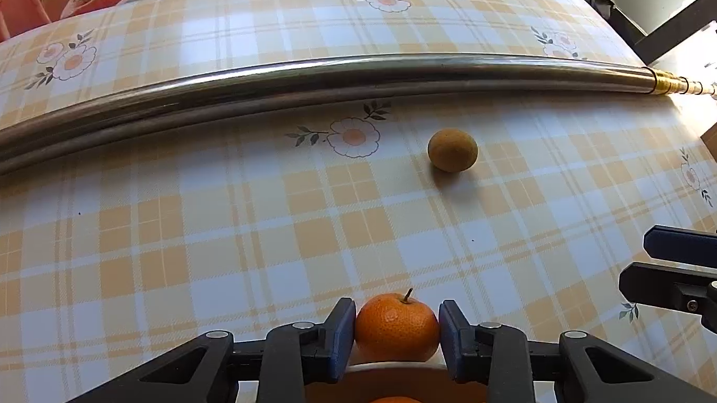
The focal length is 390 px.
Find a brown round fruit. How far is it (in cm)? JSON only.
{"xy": [452, 150], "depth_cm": 21.7}
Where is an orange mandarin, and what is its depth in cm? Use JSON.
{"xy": [397, 325], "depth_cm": 13.9}
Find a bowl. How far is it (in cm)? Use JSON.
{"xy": [350, 388], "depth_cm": 13.9}
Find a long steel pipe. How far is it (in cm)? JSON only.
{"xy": [350, 71], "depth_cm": 21.8}
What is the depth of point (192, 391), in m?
0.064
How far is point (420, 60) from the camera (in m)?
0.233
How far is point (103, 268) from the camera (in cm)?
15.5
